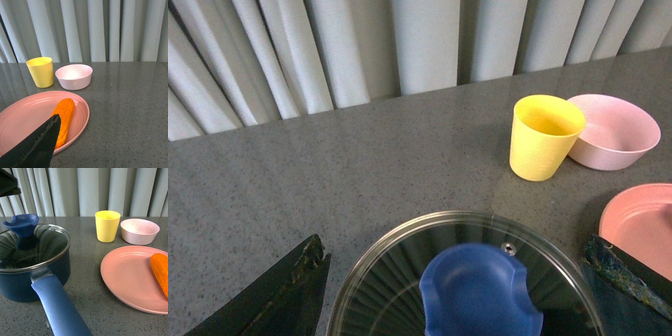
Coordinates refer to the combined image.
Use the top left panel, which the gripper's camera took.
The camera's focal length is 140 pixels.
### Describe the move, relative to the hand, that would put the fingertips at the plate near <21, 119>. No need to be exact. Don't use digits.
Left: one hundred ninety-five millimetres, down: one hundred fifty-nine millimetres, forward: one hundred sixty-three millimetres.

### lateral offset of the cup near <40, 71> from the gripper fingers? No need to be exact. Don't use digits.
Left: one hundred ninety millimetres.

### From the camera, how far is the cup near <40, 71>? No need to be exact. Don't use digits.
Four hundred fifteen millimetres.

